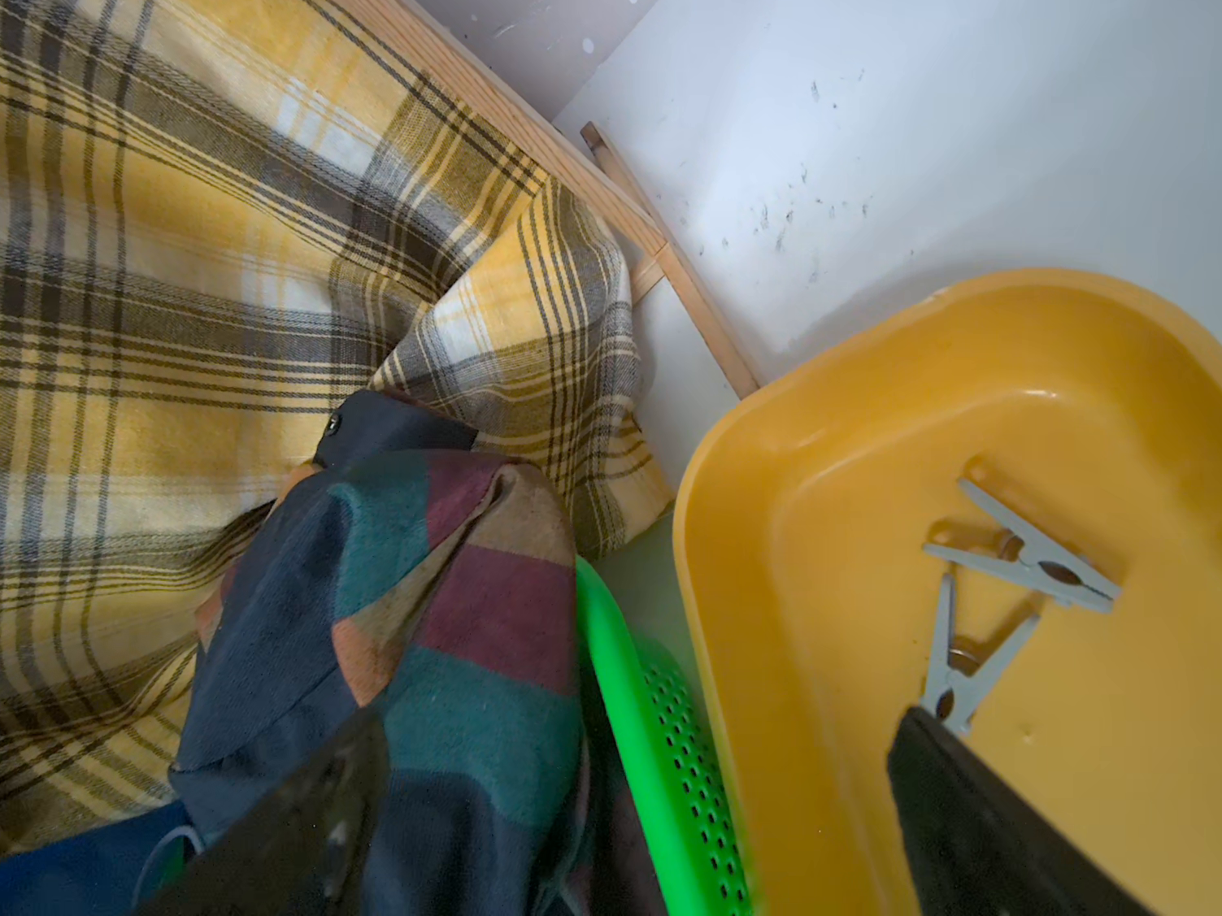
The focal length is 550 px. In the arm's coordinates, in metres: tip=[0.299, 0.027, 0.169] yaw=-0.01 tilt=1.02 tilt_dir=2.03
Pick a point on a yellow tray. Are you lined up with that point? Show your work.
Yellow tray: pixel (1117, 405)
Spot straight below the gripper: (876, 701)
Gap right in the picture ≈ 0.095 m
Gap up in the picture ≈ 0.089 m
Picture right, in the arm's axes = (cos(yaw), sin(yaw)) = (cos(-0.01), sin(-0.01)) = (1.000, -0.010)
Picture up, in the arm's axes = (-sin(yaw), cos(yaw)) = (0.010, 1.000)
Move = gap right · picture right + gap up · picture up = 0.095 · (1.000, -0.010) + 0.089 · (0.010, 1.000) = (0.096, 0.088) m
New position = tip + move = (0.299, 0.027) + (0.096, 0.088) = (0.395, 0.115) m
Distance to move = √(0.096² + 0.088²) = 0.130 m
Lined up (within 0.02 m)? 0.130 ≥ 0.02, so no
